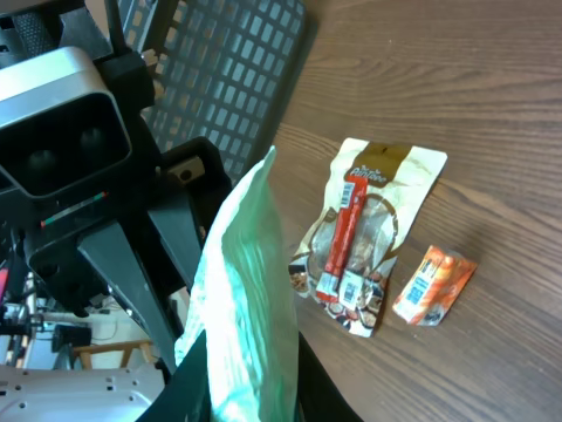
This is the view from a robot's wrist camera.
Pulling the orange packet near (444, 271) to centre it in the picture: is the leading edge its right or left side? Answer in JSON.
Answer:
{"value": "left"}
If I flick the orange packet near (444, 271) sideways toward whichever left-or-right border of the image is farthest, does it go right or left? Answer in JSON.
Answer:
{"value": "left"}
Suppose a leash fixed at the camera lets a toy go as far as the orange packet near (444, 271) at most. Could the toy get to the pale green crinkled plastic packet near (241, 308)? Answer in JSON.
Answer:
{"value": "yes"}
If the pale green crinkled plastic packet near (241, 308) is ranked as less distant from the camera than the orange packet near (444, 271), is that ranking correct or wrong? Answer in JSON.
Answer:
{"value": "correct"}
